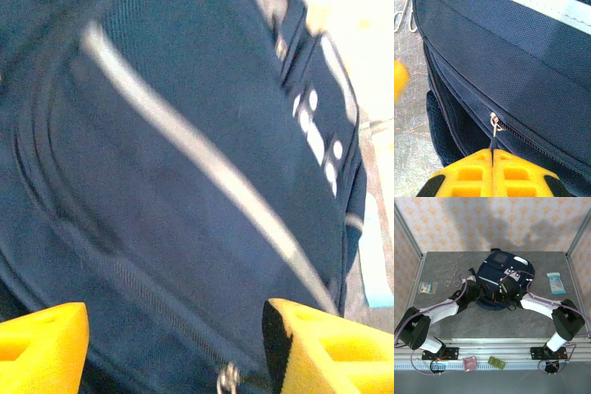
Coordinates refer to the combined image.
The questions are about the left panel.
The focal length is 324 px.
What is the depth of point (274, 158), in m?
0.20
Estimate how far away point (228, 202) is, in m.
0.15
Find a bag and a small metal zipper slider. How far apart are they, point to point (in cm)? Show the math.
Bag: pixel (157, 164), depth: about 13.6 cm
Small metal zipper slider: pixel (226, 379), depth: about 14.7 cm
Gap across the image: about 10.2 cm
Depth gap = 14.7 - 13.6 = 1.1 cm
Straight-line distance = sqrt(gap across the image^2 + depth gap^2) = sqrt(10.2^2 + 1.1^2) = 10.3 cm
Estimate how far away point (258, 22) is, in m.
0.22
